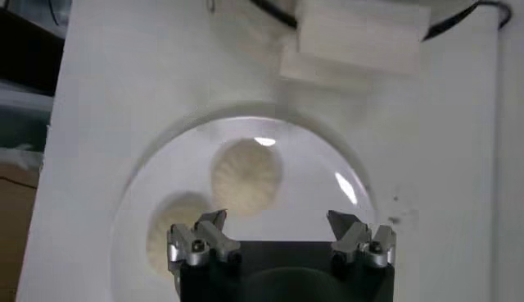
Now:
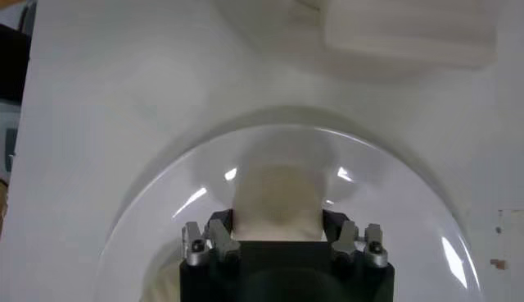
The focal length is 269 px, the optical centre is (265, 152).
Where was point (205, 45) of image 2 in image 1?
[195, 51]
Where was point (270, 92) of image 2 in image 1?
[243, 90]
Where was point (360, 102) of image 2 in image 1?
[309, 103]
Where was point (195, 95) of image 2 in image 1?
[185, 89]
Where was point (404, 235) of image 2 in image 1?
[332, 199]
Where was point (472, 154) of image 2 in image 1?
[384, 145]
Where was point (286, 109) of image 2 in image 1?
[254, 104]
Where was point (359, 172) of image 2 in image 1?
[303, 153]
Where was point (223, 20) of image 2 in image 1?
[210, 33]
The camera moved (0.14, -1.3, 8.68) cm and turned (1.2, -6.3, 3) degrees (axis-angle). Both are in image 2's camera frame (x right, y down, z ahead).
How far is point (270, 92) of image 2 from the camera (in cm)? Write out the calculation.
Match in image 1: (243, 90)
Lens distortion: small
With the camera's turn undone = (243, 90) rotated by (-1.2, 6.3, -3) degrees = (270, 97)
Shift in y = 97 - 92 = 5 px, too small to triangulate
Estimated depth ≈ 25.2 cm
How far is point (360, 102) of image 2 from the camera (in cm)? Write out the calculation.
Match in image 1: (309, 103)
Lens distortion: small
With the camera's turn undone = (309, 103) rotated by (-1.2, 6.3, -3) degrees = (337, 105)
Shift in x = 337 - 360 = -23 px
Pixels from centre = 337 - 265 = 72 px
Depth = (focal length · move right - pixels from centre · move ahead) / shift = (269 · 0.14 - 72 · 8.68) / (-23) = (37.66 - 624.96) / (-23) = -587.3 / (-23) = 25.5 cm
